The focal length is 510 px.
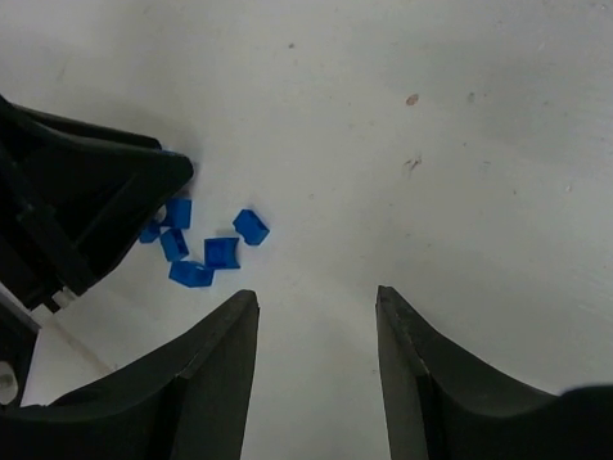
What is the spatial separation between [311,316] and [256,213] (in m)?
0.06

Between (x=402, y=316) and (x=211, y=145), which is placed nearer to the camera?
(x=402, y=316)

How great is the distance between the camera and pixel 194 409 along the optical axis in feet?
0.27

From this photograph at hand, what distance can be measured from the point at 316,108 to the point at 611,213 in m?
0.13

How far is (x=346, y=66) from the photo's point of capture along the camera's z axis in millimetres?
227

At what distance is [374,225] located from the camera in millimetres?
218

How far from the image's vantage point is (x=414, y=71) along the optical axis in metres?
0.21

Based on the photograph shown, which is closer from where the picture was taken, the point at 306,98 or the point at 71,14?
the point at 306,98

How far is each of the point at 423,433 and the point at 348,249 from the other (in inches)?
6.32

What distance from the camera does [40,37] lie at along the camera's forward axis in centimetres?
35.6

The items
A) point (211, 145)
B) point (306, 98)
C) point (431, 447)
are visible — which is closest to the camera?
point (431, 447)

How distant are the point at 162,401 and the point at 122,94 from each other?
0.895 ft

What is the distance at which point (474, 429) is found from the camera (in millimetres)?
44

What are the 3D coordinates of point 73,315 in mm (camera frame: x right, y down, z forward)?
(-147, 54, 329)

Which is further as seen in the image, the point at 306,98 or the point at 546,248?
the point at 306,98

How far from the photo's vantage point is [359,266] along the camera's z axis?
8.72 inches

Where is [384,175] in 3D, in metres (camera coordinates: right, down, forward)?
(0.034, -0.023, 0.216)

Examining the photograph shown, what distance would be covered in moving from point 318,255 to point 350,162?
0.145 feet

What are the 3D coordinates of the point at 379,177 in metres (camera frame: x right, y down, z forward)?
(0.032, -0.022, 0.217)

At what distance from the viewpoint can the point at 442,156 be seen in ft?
0.67

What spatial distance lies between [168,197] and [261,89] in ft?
0.23

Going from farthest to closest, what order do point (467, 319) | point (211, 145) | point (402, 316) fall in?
1. point (211, 145)
2. point (467, 319)
3. point (402, 316)

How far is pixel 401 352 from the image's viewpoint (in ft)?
0.31
